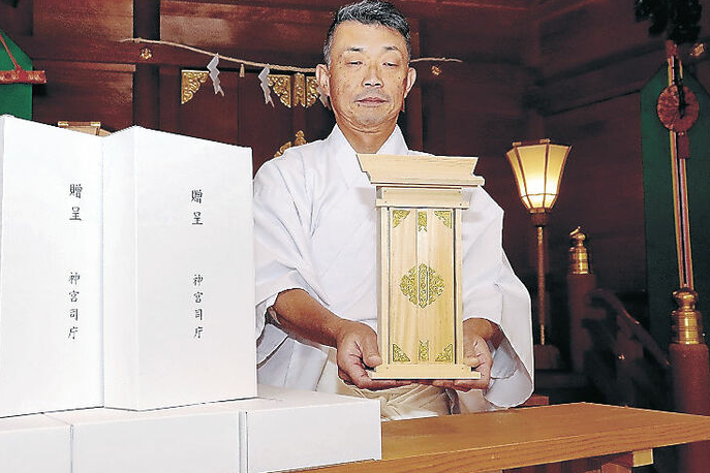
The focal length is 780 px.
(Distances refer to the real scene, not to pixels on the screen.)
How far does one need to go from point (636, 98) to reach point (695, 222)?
1.48 meters

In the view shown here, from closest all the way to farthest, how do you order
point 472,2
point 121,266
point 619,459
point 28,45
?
point 121,266, point 619,459, point 28,45, point 472,2

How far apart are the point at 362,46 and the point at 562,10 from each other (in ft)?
19.1

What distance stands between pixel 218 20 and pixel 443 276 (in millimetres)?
5391

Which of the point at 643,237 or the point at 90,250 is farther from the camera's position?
the point at 643,237

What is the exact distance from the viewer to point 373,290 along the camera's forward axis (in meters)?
1.67

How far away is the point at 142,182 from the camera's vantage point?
986 millimetres

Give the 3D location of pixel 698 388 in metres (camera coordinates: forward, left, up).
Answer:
(4.37, -1.87, -0.83)

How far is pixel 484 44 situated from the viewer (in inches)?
277

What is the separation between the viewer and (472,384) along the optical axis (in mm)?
1399

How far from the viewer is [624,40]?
6.33 metres

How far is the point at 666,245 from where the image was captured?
17.2 feet

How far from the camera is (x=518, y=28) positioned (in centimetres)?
717

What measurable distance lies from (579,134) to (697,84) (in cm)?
149

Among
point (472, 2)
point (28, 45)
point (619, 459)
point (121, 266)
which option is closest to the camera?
point (121, 266)

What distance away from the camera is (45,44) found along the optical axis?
5.76 m

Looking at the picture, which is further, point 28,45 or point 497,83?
point 497,83

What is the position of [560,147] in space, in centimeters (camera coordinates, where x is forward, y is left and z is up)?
(559, -145, 63)

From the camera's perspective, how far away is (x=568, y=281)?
17.5 ft

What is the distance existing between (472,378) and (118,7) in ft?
18.1

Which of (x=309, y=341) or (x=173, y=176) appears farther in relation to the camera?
(x=309, y=341)

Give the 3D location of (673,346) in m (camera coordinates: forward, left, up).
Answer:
(4.45, -1.77, -0.62)

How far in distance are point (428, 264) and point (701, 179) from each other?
439 centimetres
